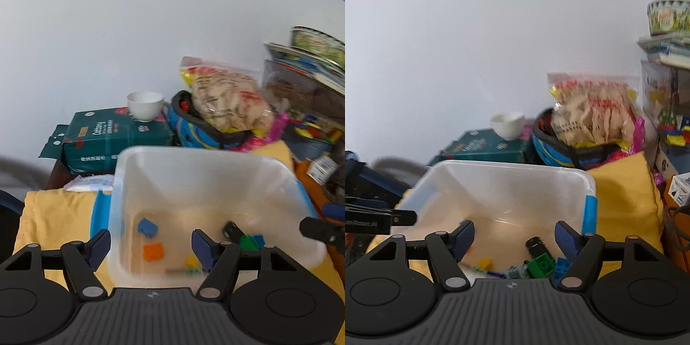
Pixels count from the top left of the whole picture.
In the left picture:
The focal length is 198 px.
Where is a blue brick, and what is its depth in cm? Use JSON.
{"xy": [147, 227], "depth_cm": 33.7}
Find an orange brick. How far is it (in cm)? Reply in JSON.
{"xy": [153, 251], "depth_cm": 31.0}
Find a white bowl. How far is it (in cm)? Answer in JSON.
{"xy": [145, 106], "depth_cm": 44.5}
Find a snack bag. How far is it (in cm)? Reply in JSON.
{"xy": [228, 98], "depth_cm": 43.4}
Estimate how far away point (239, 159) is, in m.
0.280
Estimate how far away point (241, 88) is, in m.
0.431
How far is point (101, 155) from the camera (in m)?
0.456
